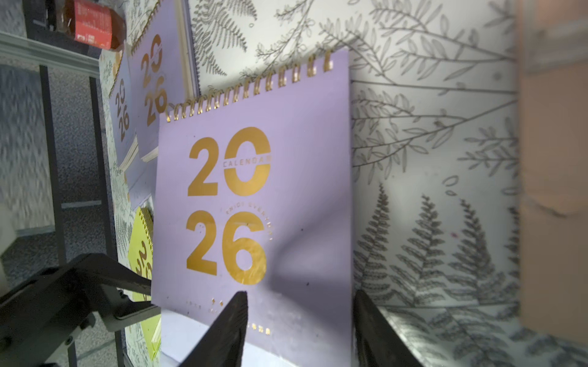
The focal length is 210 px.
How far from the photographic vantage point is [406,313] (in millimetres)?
92

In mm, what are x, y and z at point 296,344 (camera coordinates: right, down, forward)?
(0, 76, 104)

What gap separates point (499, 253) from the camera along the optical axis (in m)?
0.071

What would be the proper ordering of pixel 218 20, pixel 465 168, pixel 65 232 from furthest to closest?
pixel 65 232 → pixel 218 20 → pixel 465 168

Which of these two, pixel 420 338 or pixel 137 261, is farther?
pixel 137 261

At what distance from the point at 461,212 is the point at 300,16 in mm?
123

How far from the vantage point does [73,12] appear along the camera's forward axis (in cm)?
29.9

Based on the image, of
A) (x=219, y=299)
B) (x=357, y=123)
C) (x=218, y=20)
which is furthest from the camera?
(x=218, y=20)

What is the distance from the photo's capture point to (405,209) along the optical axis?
90 millimetres

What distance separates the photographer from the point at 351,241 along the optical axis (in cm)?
8.9

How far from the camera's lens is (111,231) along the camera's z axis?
0.575 m

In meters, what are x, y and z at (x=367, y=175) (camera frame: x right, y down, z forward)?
(0.034, -0.004, 0.099)

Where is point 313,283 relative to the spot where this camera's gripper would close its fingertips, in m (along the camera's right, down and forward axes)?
(0.007, -0.007, 0.002)

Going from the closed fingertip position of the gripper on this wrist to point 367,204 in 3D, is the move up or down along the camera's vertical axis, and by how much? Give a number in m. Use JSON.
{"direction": "up", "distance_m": 0.042}

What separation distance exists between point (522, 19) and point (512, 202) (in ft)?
0.178

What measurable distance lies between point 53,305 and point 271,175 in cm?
19.6

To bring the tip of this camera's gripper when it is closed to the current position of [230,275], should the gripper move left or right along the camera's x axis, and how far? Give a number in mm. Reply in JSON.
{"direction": "left", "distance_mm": 42}

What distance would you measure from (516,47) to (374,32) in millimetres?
50

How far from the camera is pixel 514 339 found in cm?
7.0

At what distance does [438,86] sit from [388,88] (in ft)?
0.061

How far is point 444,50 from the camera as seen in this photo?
0.254ft

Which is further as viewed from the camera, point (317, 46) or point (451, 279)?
point (317, 46)

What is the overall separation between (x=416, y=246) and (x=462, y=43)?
74 mm

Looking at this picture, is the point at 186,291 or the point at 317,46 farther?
the point at 186,291

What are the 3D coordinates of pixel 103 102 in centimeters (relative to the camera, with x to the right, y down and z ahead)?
(-47.9, -19.1, 51.0)

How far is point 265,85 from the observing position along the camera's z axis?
11.5 cm

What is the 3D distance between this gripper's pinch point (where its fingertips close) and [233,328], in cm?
3.0
